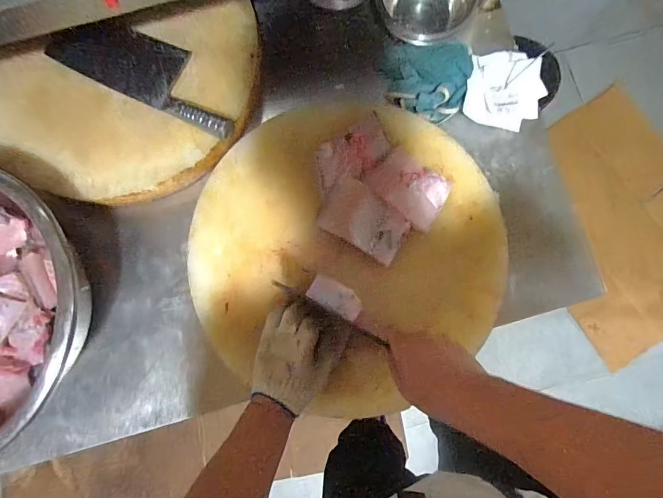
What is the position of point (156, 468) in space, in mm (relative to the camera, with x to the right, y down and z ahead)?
(-635, 791, 1335)

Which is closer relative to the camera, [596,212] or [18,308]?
[18,308]

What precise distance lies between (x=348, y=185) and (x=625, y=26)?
1836mm

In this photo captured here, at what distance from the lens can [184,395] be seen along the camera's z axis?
1.834ft

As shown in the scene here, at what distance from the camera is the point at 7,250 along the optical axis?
0.558 meters

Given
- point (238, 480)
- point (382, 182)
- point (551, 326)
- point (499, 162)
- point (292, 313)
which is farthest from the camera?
point (551, 326)

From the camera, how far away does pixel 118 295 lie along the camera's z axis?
58.0 centimetres

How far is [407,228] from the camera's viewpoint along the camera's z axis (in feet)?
1.780

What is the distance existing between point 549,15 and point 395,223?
6.074 feet

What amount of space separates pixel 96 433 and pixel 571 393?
1388mm

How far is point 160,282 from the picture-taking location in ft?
1.900

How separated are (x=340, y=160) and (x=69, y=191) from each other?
1.313ft

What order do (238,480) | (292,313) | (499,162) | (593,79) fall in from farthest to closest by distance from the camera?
(593,79) > (499,162) > (292,313) > (238,480)

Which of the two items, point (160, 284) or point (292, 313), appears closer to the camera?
point (292, 313)

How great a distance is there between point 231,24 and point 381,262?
0.434 meters

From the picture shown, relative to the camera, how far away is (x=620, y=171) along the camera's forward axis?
4.307 feet

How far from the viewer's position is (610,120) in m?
1.287

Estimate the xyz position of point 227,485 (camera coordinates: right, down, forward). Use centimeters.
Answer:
(-10.8, 24.5, 38.3)

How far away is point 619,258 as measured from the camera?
1309mm

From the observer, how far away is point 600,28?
5.403 feet

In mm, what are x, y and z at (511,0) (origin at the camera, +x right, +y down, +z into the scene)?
(857, -1180, 1761)

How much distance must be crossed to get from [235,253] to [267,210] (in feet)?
0.260

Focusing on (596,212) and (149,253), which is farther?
(596,212)
